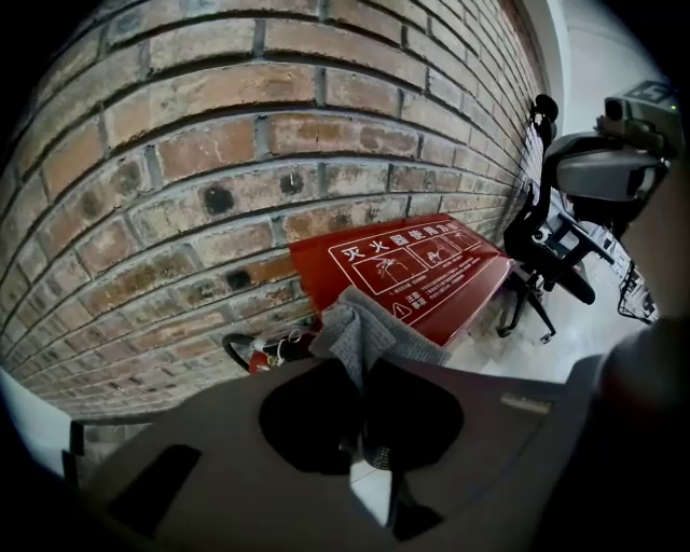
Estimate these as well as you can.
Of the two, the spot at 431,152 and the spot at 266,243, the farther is the spot at 431,152.
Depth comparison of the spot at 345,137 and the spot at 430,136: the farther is the spot at 430,136.
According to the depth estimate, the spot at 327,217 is 23.3 centimetres from the camera.
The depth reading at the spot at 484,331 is 67.9 centimetres.
